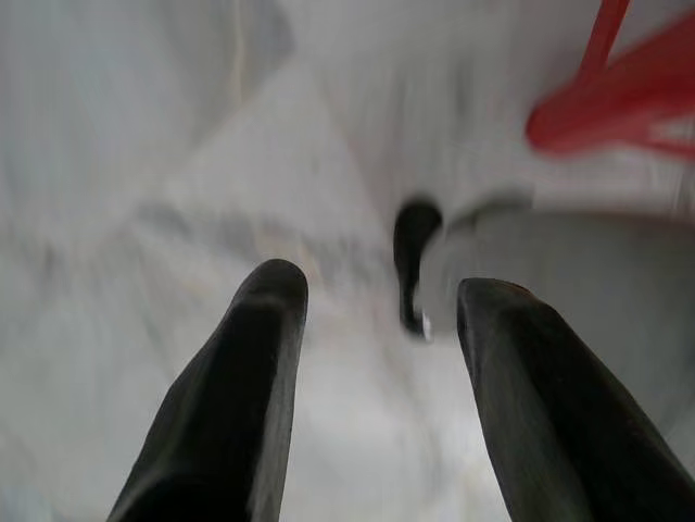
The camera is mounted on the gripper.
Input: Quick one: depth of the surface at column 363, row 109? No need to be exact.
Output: 61 centimeters
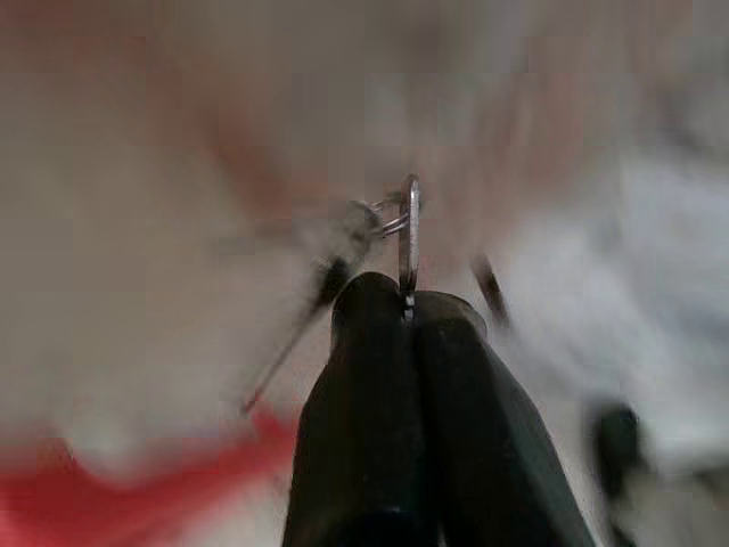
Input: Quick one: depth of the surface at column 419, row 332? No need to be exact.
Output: 7 centimeters
